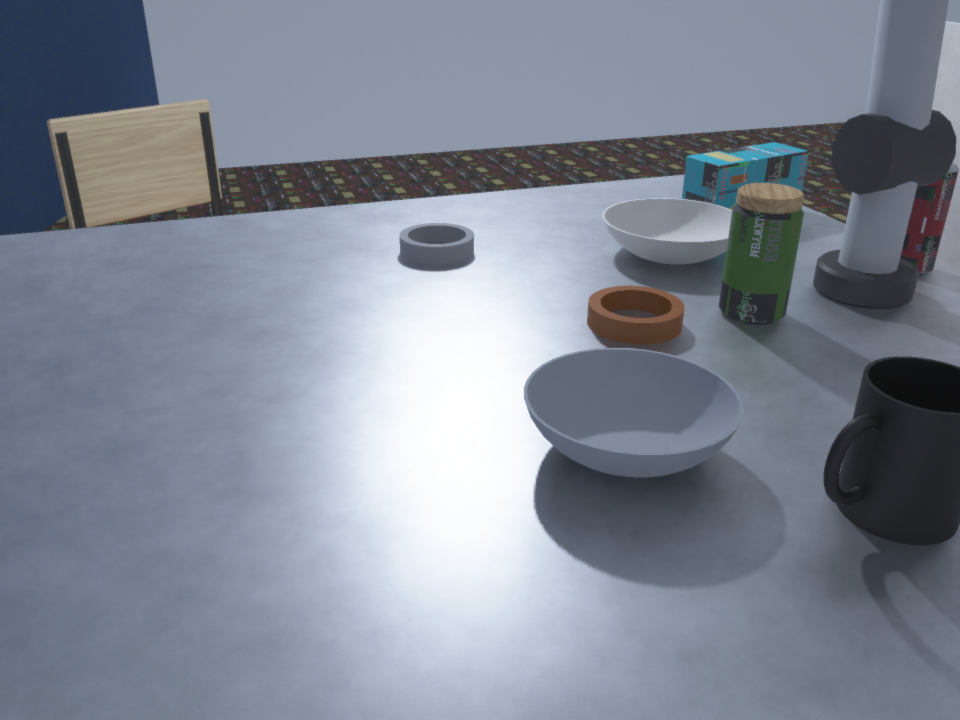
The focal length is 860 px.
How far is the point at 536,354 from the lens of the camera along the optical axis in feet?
2.823

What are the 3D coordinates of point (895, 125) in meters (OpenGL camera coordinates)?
(0.431, 0.243, -0.892)

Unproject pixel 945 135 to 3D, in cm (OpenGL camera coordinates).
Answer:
(49.2, 23.7, -90.9)

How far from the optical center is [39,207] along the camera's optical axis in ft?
12.974

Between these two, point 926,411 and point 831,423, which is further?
point 831,423

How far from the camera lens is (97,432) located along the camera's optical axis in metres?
0.725

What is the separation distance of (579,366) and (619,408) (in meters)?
0.050

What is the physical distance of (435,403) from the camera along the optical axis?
2.531ft

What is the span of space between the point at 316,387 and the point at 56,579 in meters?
0.291

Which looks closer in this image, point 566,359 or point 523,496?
point 523,496

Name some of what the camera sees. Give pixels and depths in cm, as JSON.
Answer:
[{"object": "jar", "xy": [761, 253], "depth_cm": 88.5}, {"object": "bowl", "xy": [632, 410], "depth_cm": 74.9}]

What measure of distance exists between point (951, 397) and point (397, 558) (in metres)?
0.411

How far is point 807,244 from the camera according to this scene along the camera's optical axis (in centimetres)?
116.1

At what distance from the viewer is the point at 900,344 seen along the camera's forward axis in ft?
2.904

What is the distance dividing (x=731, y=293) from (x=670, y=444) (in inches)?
11.13

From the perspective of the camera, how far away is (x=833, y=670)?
497 millimetres

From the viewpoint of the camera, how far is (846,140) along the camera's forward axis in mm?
936

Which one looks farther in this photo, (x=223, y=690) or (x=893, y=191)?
(x=893, y=191)
